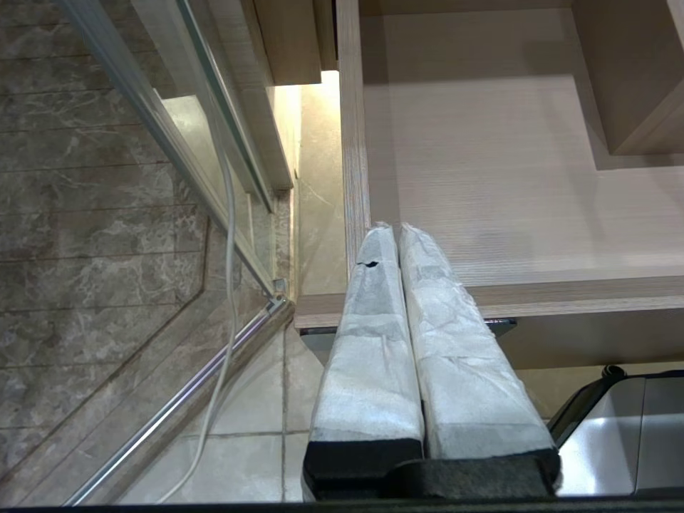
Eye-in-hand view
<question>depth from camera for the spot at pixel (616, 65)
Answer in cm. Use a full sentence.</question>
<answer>The spot at pixel (616, 65) has a depth from the camera of 43.8 cm.</answer>
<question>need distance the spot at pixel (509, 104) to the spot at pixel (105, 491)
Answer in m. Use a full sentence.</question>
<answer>Measured point to point, the spot at pixel (509, 104) and the spot at pixel (105, 491) are 0.657 m apart.</answer>
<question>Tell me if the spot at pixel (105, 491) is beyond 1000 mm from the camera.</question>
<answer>No.</answer>
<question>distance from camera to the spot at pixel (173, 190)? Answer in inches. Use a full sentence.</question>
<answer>The estimated depth of the spot at pixel (173, 190) from the camera is 29.4 in.</answer>
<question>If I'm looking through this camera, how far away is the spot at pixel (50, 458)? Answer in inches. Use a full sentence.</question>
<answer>Along the camera's viewing axis, the spot at pixel (50, 458) is 23.2 in out.</answer>
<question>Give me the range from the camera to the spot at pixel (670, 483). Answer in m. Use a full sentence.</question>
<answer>The camera is separated from the spot at pixel (670, 483) by 0.365 m.</answer>
